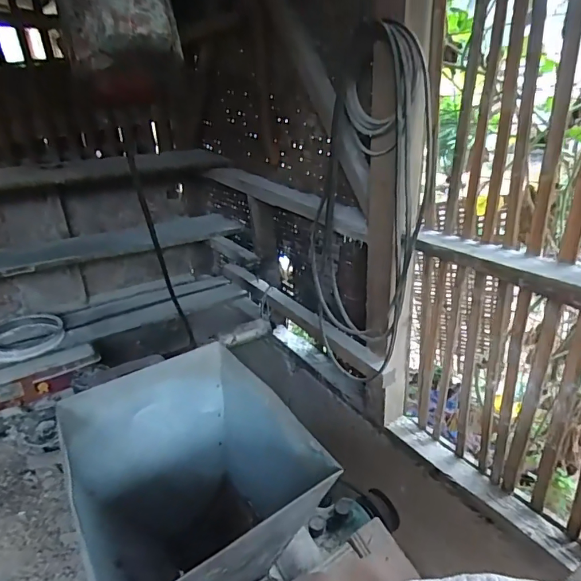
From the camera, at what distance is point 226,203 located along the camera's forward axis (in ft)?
6.330

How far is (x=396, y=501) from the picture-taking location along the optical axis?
1.309 m

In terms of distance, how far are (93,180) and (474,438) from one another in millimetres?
1489

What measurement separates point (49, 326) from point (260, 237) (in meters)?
0.958

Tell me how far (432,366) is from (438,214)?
1.427ft

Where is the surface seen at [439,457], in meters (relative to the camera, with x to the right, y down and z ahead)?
(0.418, 0.469, 1.250)

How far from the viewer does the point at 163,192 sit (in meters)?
1.994

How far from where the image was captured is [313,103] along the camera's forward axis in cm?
119.1

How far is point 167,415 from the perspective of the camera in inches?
23.32

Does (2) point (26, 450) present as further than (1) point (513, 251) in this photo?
Yes

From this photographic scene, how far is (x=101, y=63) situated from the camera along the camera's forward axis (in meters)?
0.591

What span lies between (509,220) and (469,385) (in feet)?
1.488

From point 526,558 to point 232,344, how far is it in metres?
1.026

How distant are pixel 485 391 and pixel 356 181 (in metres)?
0.618

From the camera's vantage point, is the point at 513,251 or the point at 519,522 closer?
the point at 513,251

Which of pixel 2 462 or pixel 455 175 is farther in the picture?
pixel 2 462

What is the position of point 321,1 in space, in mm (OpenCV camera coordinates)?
(77, -710, 1093)

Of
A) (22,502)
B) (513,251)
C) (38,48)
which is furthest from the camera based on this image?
(22,502)

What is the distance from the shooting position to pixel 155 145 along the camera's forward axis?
194.1cm

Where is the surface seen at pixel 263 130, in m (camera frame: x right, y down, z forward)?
(-0.086, -0.515, 1.436)

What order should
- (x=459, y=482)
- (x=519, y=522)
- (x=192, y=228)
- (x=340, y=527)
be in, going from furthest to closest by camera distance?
1. (x=192, y=228)
2. (x=459, y=482)
3. (x=519, y=522)
4. (x=340, y=527)

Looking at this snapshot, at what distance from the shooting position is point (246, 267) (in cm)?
166.8

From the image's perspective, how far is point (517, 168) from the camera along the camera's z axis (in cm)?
86.8
